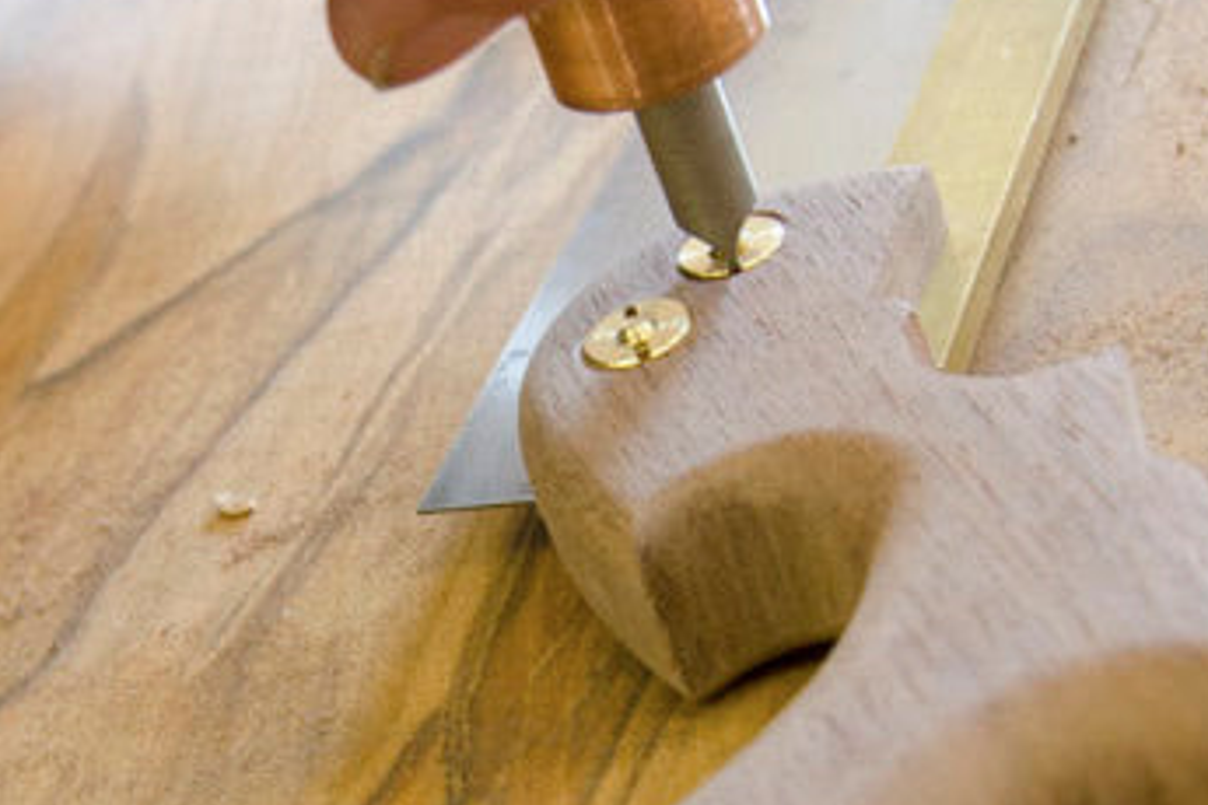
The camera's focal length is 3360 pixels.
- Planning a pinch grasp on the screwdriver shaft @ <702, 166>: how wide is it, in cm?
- 0.9 centimetres
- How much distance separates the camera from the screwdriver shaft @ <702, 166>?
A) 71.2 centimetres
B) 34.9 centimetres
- B) 34.9 centimetres
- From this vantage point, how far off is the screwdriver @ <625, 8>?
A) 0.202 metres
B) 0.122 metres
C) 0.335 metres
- C) 0.335 metres
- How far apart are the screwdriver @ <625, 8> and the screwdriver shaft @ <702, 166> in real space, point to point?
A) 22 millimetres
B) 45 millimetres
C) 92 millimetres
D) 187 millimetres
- A) 22 millimetres
